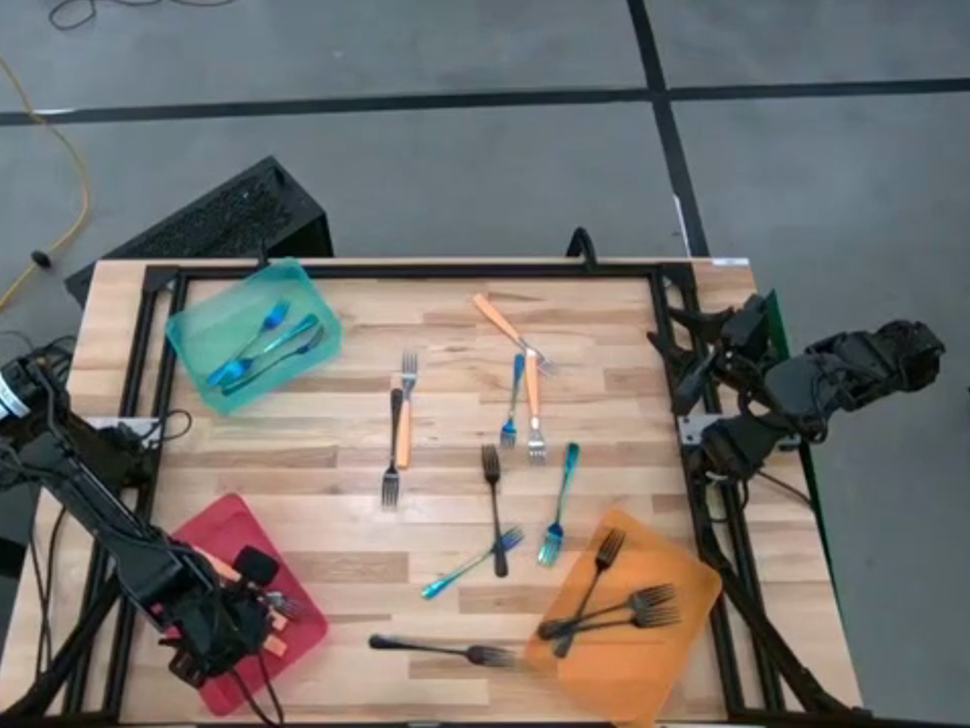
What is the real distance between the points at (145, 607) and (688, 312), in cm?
74.0
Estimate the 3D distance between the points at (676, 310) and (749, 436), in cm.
22.0
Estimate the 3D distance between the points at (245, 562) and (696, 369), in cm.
64.4
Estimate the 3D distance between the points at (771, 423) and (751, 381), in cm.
20.3
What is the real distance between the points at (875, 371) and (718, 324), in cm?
17.1
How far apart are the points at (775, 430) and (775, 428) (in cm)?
0.3
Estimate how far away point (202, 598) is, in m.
0.744
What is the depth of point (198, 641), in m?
0.714
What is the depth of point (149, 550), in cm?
70.7
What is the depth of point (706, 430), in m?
0.935
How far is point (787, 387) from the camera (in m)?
0.673
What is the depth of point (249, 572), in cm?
88.2
